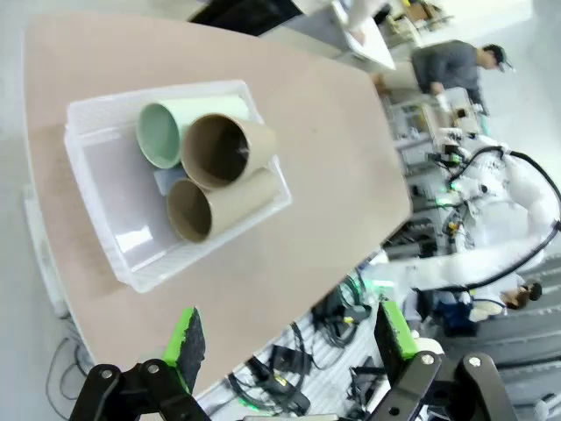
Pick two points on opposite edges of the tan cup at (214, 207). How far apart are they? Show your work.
Real size ≈ 15.1 cm
Endpoints: (168, 213), (271, 200)
Size in pixels = √((271 − 168)² + (213 − 200)²) = 104 px
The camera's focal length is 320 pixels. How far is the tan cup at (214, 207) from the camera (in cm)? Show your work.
Distance from the camera = focal length × real size ÷ size in pixels = 320 × 15.1 ÷ 104 = 46.5 cm
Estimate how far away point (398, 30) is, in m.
3.65
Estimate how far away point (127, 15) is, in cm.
39.5
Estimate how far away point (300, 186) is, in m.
0.64
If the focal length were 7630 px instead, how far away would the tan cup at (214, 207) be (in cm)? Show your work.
Distance from the camera = focal length × real size ÷ size in pixels = 7630 × 15.1 ÷ 104 = 1107.8 cm
